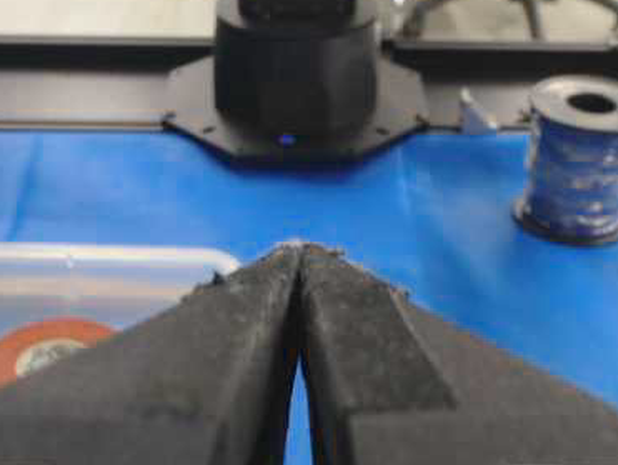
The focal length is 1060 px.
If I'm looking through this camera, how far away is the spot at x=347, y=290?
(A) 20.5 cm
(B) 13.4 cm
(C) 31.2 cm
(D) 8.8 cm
B

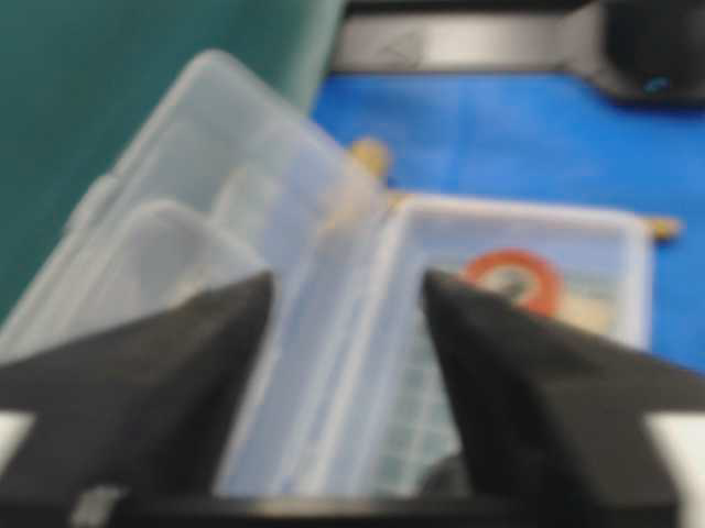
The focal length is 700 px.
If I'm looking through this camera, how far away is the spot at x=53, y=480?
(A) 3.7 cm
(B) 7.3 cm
B

